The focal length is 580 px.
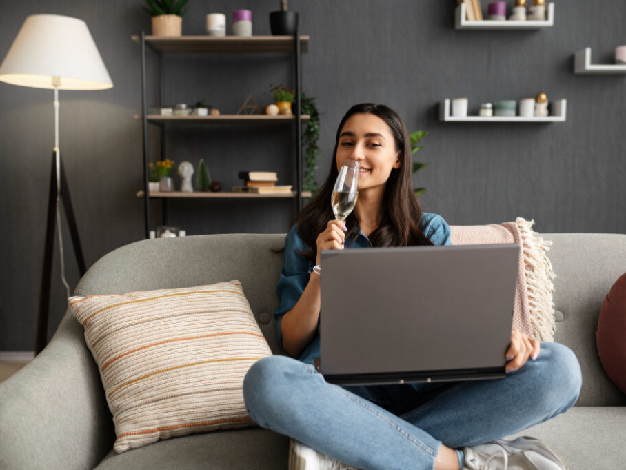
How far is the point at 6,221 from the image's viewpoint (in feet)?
10.8

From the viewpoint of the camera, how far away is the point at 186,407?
50.0 inches

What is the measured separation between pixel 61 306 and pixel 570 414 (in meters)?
2.82

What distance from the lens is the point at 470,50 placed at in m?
3.25

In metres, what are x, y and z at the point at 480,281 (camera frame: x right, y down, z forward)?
(0.30, 0.08, 1.03)

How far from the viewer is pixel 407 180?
168 cm

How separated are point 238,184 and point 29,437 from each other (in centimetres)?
236

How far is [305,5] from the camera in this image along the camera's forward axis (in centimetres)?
325

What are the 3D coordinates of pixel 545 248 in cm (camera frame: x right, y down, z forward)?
(68, 4, 170)

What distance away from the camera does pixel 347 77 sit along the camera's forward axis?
3.29m

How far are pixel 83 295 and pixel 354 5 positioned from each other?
2390 mm

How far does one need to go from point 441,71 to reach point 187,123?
1457mm

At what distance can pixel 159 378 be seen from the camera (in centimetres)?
129

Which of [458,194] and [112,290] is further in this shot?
[458,194]

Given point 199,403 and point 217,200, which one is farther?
point 217,200

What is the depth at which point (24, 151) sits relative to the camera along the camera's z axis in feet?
10.8

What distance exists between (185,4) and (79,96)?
789 millimetres

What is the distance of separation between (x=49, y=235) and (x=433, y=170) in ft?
6.79

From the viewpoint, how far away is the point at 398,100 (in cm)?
329

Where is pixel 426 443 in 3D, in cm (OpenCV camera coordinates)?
(23, 42, 116)

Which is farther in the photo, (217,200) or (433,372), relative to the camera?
(217,200)

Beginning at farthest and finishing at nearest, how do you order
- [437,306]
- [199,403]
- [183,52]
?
[183,52] > [199,403] > [437,306]

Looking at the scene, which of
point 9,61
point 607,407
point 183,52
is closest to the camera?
point 607,407
